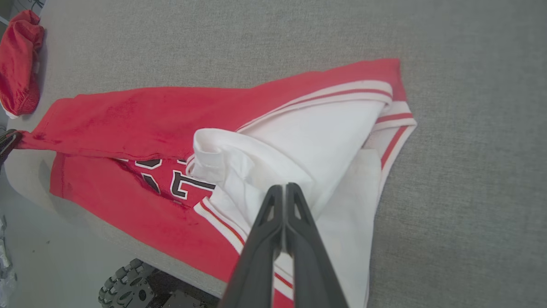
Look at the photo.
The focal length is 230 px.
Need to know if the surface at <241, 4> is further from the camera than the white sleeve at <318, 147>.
Yes.
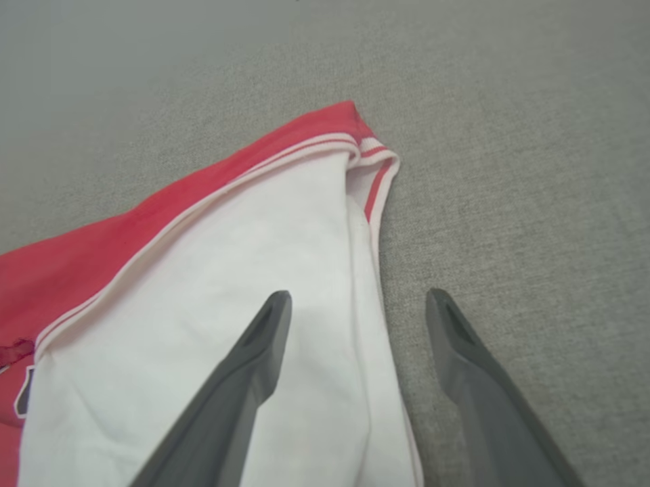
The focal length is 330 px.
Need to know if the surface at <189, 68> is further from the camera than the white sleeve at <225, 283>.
Yes.
